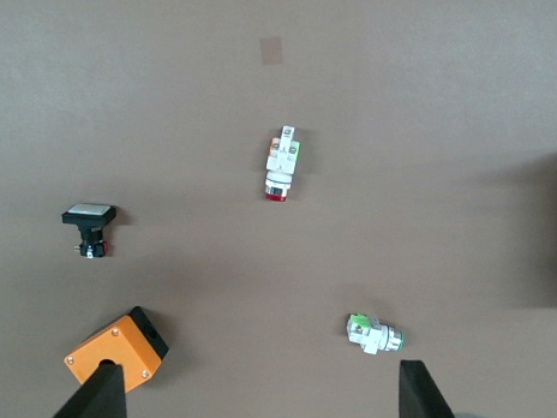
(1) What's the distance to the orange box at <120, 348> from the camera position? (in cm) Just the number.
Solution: 52.6
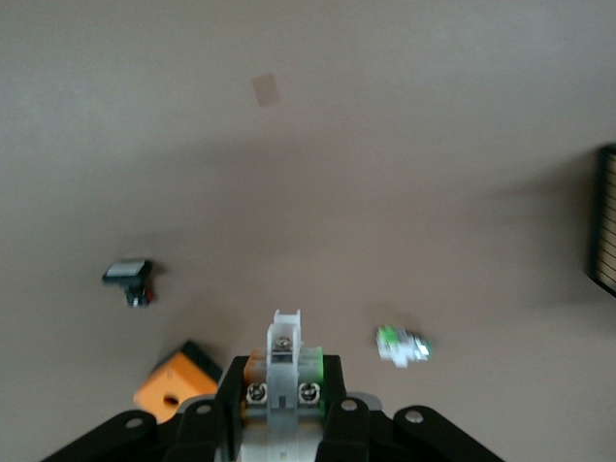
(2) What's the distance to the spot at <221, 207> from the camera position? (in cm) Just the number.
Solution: 45.1
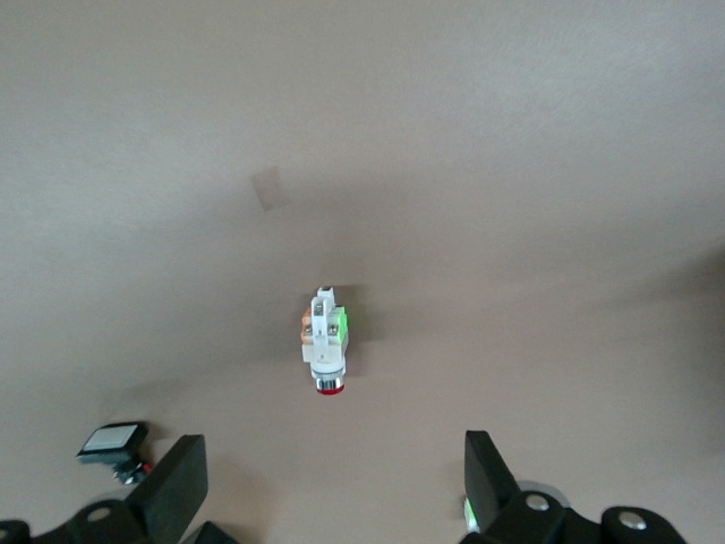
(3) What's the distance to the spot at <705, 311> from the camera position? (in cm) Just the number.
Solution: 32.8
